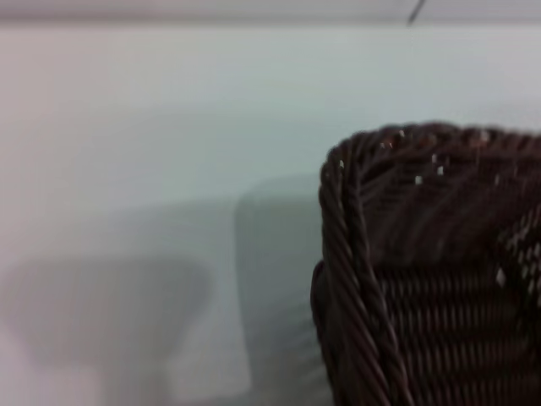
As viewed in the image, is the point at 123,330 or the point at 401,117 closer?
the point at 123,330

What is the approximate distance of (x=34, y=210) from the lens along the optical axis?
0.324 metres

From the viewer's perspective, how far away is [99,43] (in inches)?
15.52

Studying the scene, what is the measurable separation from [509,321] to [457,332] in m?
0.041

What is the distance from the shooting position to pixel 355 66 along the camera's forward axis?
453 millimetres

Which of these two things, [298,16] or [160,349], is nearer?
[160,349]

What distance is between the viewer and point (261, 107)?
0.408m

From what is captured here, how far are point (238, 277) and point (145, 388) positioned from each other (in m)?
0.086

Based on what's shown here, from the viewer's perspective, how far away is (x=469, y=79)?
1.572 feet

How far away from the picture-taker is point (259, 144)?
389 millimetres

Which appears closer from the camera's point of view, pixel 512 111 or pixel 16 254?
pixel 16 254

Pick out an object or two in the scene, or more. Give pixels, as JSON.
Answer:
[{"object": "brown basket", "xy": [423, 270]}]

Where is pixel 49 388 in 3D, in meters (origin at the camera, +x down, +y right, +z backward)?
(0.098, -0.115, -0.277)

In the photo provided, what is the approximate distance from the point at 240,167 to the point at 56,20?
172mm

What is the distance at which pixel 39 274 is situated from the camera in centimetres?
30.5

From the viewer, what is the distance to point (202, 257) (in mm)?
333

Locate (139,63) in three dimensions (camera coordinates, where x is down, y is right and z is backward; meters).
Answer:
(-0.110, -0.096, -0.399)

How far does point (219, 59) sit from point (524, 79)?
29.2cm
